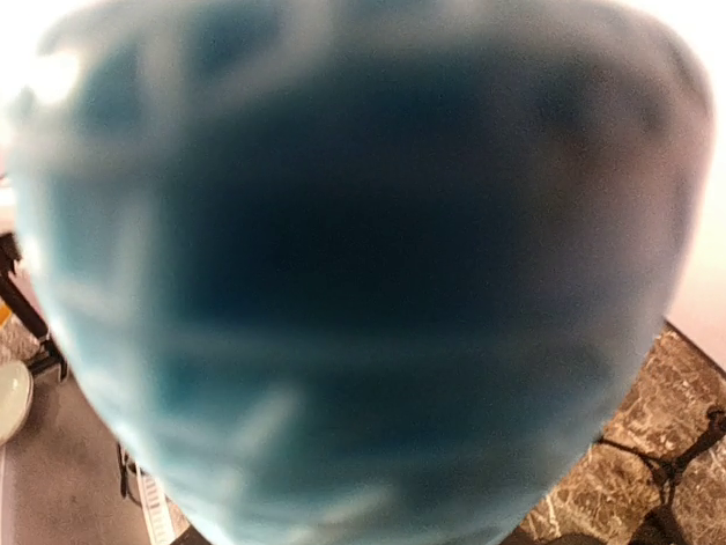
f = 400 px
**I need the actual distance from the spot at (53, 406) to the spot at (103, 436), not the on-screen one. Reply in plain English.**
Estimated: 17.6 cm.

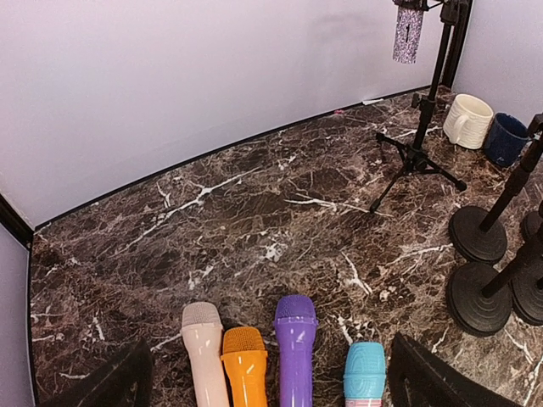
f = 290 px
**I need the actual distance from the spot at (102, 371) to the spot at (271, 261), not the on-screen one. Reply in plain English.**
Estimated: 32.4 cm.

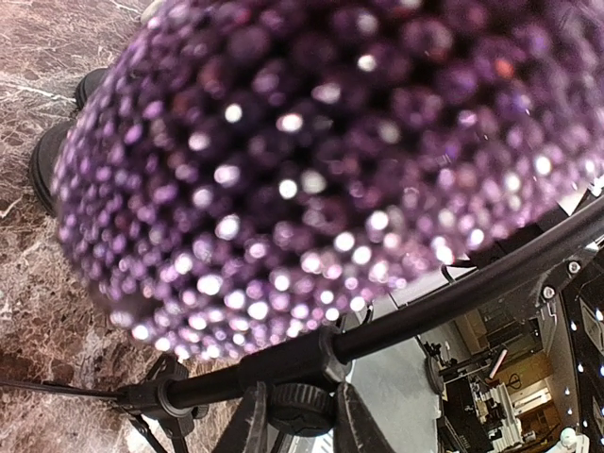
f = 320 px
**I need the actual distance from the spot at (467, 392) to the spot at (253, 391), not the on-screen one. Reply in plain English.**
Estimated: 359.7 cm.

